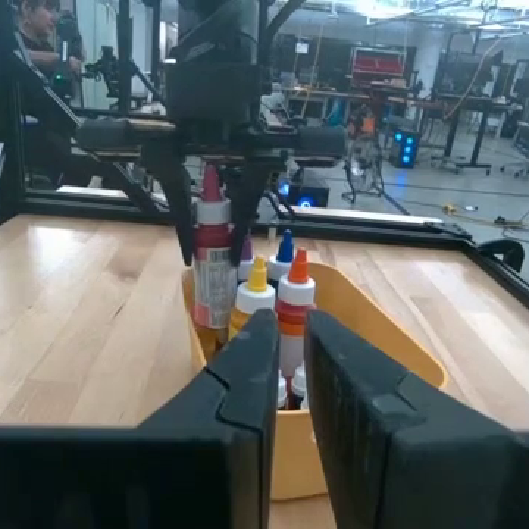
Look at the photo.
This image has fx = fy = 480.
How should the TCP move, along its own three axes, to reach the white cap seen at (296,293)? 2.6 centimetres right, then 7.8 centimetres down, then 20.3 centimetres forward
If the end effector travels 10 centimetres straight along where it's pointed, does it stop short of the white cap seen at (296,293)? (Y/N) Y
